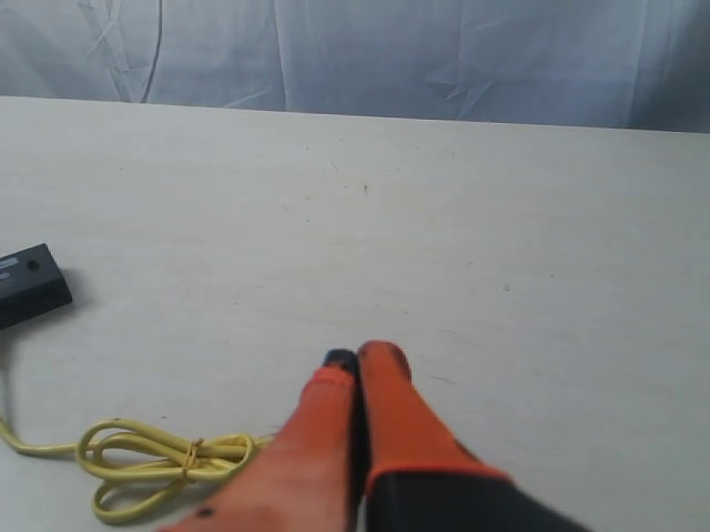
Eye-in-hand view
(1) Which one is more in the foreground, the surface at x=31, y=60 or the surface at x=415, y=296?
Solution: The surface at x=415, y=296
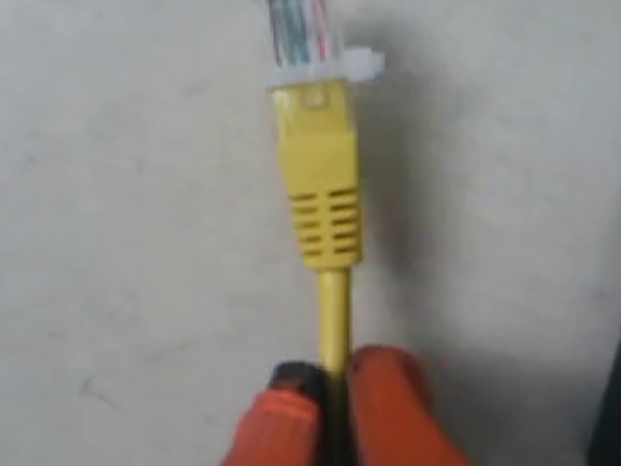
(2) Which one is more in the foreground, the surface at x=324, y=109 or the surface at x=432, y=253?
Solution: The surface at x=324, y=109
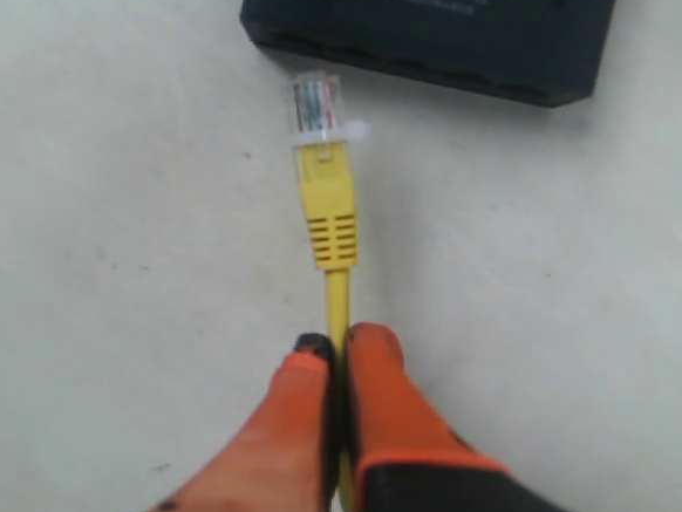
(3) Which one is more in the foreground, the surface at x=410, y=66 or the surface at x=628, y=279?
Solution: The surface at x=410, y=66
